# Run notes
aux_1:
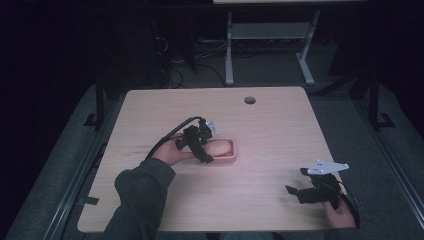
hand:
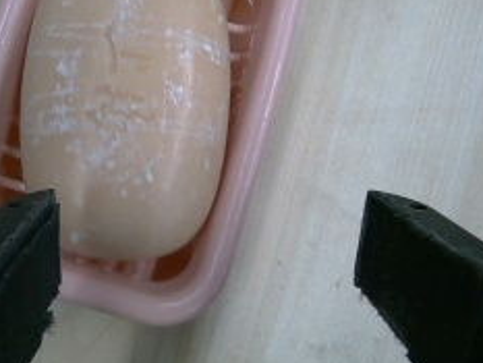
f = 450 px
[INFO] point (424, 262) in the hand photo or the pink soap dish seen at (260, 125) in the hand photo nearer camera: point (424, 262) in the hand photo
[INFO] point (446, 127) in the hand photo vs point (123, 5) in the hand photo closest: point (123, 5) in the hand photo
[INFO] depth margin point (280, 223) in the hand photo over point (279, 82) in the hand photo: 3cm
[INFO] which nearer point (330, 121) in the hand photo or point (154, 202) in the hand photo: point (154, 202) in the hand photo
